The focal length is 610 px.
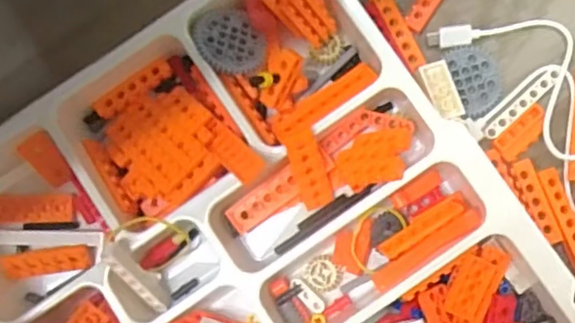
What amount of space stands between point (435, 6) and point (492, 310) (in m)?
0.172

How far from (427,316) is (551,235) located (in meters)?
0.084

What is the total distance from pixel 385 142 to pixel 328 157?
1.34 inches

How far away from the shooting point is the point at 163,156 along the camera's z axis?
13.05 inches

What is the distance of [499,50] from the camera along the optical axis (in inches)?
13.47

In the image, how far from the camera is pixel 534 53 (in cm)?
33.7

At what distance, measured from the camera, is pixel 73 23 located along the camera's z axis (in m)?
0.376

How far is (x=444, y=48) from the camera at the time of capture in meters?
0.341

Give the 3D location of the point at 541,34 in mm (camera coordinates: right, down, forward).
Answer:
(144, -72, 336)

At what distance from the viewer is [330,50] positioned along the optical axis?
1.137ft

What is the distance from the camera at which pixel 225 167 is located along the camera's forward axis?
31.4cm

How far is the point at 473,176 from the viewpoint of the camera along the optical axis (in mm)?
306

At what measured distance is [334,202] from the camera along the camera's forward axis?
334 mm

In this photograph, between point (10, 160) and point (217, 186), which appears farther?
point (10, 160)

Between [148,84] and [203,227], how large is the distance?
0.302 feet

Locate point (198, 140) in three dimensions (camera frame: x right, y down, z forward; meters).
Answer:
(-0.048, -0.011, 0.330)

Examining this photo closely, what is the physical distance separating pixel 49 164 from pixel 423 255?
215mm

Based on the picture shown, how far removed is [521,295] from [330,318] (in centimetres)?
10.4

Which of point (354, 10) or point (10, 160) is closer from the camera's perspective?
point (354, 10)

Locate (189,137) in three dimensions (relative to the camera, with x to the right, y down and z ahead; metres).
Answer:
(-0.053, -0.013, 0.331)
